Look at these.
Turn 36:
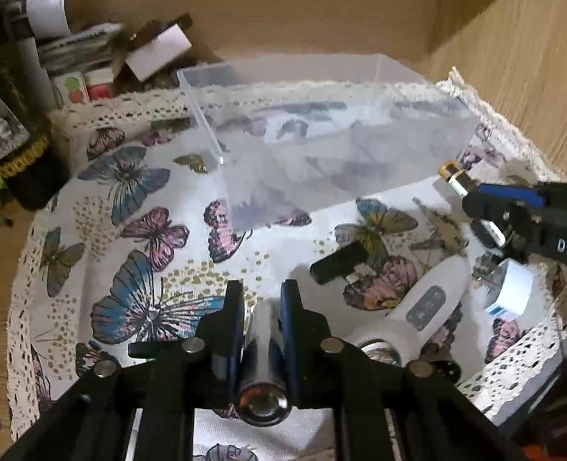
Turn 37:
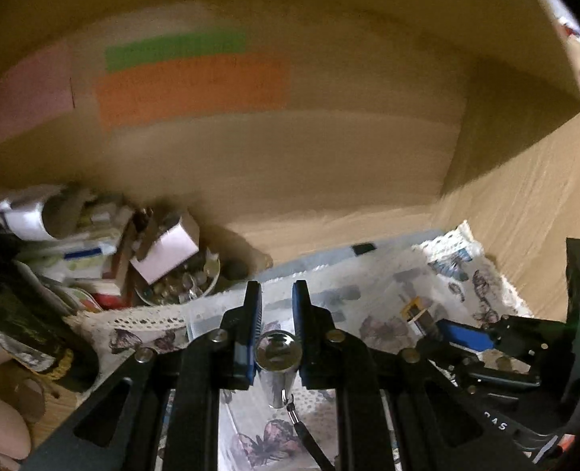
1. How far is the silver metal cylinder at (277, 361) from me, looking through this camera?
Estimated at 2.9 in.
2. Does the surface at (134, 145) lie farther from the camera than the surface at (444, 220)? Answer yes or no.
no
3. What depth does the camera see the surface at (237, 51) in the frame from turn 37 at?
Roughly 7.2 in.
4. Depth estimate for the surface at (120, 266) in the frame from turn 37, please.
Its depth is about 7.7 in.
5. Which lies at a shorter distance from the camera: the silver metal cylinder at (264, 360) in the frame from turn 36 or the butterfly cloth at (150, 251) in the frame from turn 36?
the silver metal cylinder
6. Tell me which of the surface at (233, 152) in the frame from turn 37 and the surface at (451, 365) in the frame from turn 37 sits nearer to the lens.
The surface at (451, 365) in the frame from turn 37 is closer to the camera.
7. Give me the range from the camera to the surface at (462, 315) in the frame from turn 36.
6.9 in, roughly.
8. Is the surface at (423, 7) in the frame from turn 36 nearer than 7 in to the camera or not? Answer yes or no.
no
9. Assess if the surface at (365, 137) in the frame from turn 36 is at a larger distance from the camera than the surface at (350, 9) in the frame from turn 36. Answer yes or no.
no
